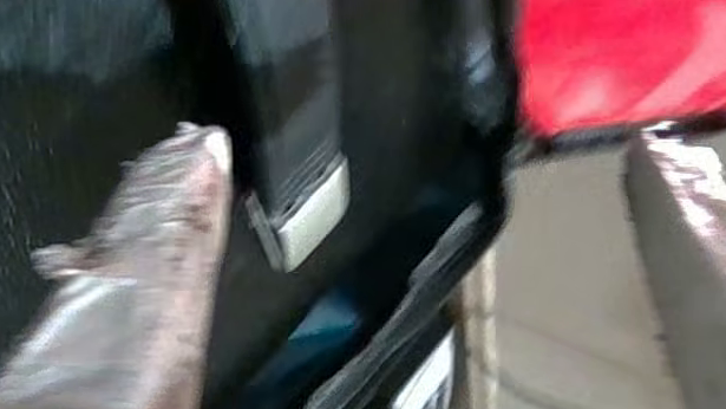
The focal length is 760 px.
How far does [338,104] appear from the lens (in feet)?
0.716

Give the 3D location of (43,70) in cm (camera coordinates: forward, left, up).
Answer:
(14.0, 5.9, 2.5)

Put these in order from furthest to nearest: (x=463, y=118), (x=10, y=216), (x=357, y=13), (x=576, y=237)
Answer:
(x=576, y=237) → (x=463, y=118) → (x=357, y=13) → (x=10, y=216)

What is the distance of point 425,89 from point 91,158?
12.5 centimetres

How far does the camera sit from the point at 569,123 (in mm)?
292

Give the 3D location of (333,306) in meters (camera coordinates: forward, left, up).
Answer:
(0.271, 0.011, -0.036)

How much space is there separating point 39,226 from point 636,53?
0.700ft

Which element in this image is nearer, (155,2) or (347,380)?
(155,2)

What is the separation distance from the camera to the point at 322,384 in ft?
0.885

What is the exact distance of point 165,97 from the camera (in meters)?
0.166

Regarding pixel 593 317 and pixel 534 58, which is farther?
pixel 593 317

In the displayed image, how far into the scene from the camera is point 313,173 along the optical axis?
21.9 cm

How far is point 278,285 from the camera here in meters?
0.242

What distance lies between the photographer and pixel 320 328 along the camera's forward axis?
0.885 ft

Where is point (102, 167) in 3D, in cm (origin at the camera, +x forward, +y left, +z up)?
(16.2, 5.5, 0.8)

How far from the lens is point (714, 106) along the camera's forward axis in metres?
0.290

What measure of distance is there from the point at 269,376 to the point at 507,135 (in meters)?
0.124

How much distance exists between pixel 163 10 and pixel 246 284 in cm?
9.9

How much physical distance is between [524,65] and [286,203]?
11.0 centimetres

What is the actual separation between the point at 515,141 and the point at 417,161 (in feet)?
0.147

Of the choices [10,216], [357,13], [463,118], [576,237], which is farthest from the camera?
[576,237]

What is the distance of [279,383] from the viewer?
262 millimetres
